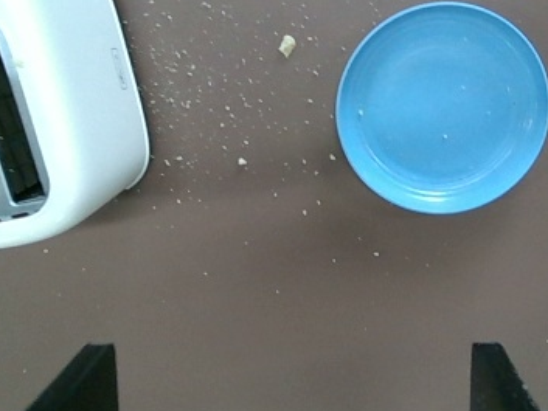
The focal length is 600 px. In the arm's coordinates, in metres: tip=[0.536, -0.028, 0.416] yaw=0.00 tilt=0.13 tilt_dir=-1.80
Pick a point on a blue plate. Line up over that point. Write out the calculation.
Blue plate: pixel (444, 87)
Going straight down, the gripper lands at: (336, 103)
Gap right in the picture ≈ 0.102 m
Gap up in the picture ≈ 0.010 m
Picture right, in the arm's axes = (cos(yaw), sin(yaw)) = (cos(0.00), sin(0.00)) = (1.000, 0.000)
Picture up, in the arm's axes = (-sin(yaw), cos(yaw)) = (0.000, 1.000)
Move = gap right × picture right + gap up × picture up = 0.102 × (1.000, 0.000) + 0.010 × (0.000, 1.000) = (0.102, 0.010) m
New position = tip + move = (0.536, -0.028) + (0.102, 0.010) = (0.638, -0.018) m
Distance to move = √(0.102² + 0.010²) = 0.102 m
Lined up before moving (within 0.02 m)? 0.102 ≥ 0.02, so no
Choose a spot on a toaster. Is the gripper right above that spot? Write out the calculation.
Toaster: pixel (16, 17)
Going straight down, the gripper lands at: (336, 103)
Gap right in the picture ≈ -0.212 m
Gap up in the picture ≈ 0.087 m
Picture right, in the arm's axes = (cos(yaw), sin(yaw)) = (cos(0.00), sin(0.00)) = (1.000, 0.000)
Picture up, in the arm's axes = (-sin(yaw), cos(yaw)) = (0.000, 1.000)
Move = gap right × picture right + gap up × picture up = -0.212 × (1.000, 0.000) + 0.087 × (0.000, 1.000) = (-0.212, 0.087) m
New position = tip + move = (0.536, -0.028) + (-0.212, 0.087) = (0.324, 0.059) m
Distance to move = √((-0.212)² + 0.087²) = 0.229 m
Lined up (within 0.02 m)? 0.229 ≥ 0.02, so no
